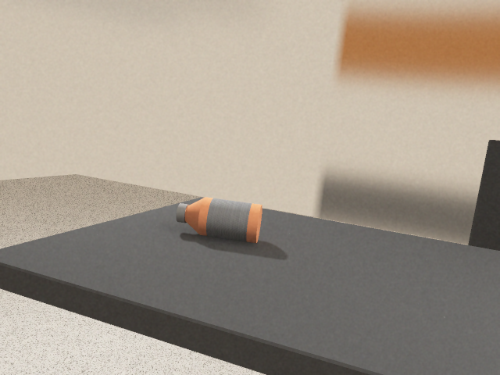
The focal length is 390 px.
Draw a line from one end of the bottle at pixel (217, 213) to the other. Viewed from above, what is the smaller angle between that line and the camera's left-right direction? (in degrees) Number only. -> 7
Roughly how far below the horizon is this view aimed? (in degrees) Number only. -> 8
